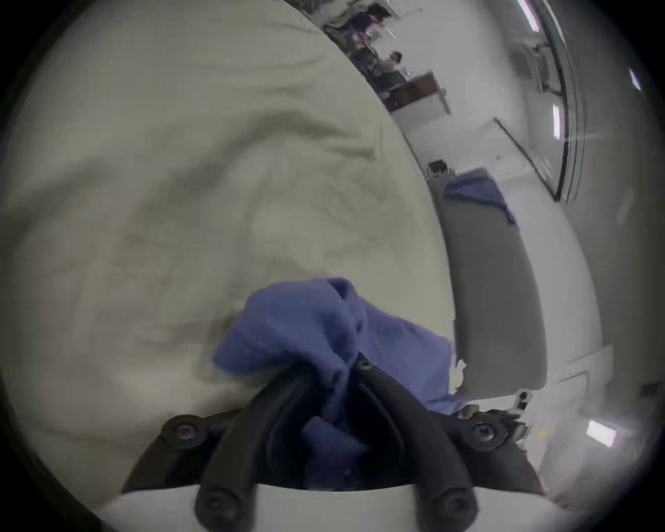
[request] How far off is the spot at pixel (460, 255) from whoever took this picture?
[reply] roughly 39.5 in
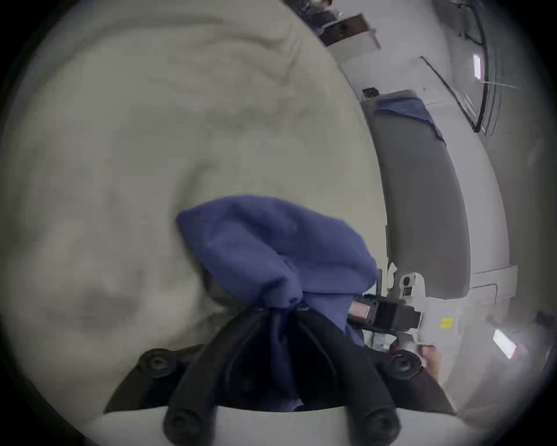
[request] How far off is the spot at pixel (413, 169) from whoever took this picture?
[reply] roughly 28.7 in
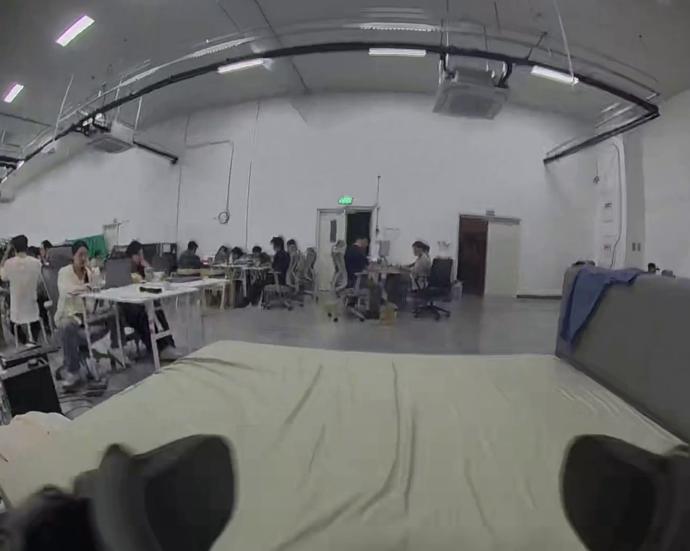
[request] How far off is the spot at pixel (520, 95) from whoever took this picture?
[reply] roughly 226.9 in
